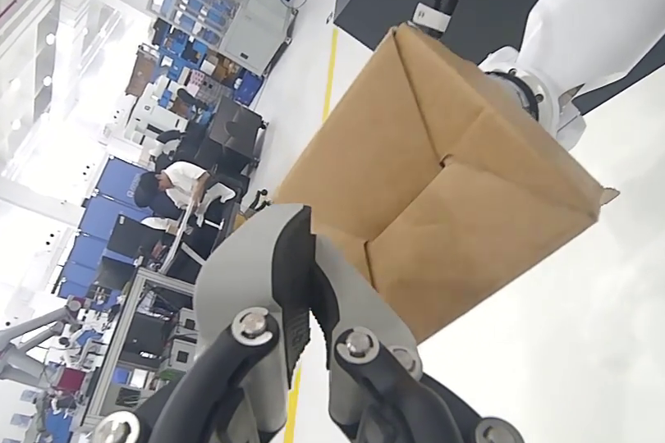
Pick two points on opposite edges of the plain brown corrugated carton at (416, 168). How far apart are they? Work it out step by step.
True size ≈ 8.2 cm
Endpoints: (343, 97), (522, 272)
Apparent size = √((522 - 343)² + (272 - 97)²) = 250 px
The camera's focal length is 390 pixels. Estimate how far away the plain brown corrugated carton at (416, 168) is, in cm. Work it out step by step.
Distance = focal length × true size / apparent size = 390 × 8.2 / 250 = 12.8 cm
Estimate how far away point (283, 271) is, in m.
0.099
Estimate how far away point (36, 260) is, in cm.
700.9
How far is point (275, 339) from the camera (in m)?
0.081
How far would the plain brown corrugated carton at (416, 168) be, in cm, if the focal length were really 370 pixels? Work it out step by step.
Distance = focal length × true size / apparent size = 370 × 8.2 / 250 = 12.1 cm
